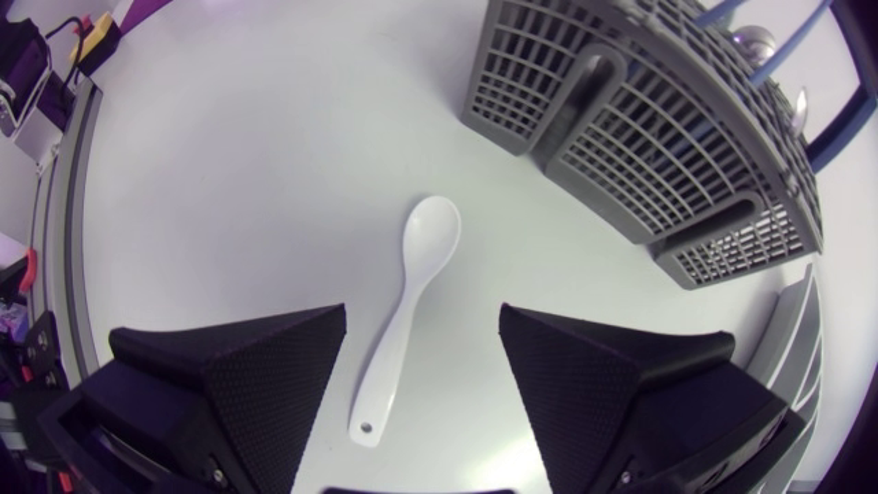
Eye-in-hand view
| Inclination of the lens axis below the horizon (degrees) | 74 |
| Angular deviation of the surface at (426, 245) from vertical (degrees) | 90 |
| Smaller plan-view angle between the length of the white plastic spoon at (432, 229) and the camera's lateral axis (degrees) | 71 |
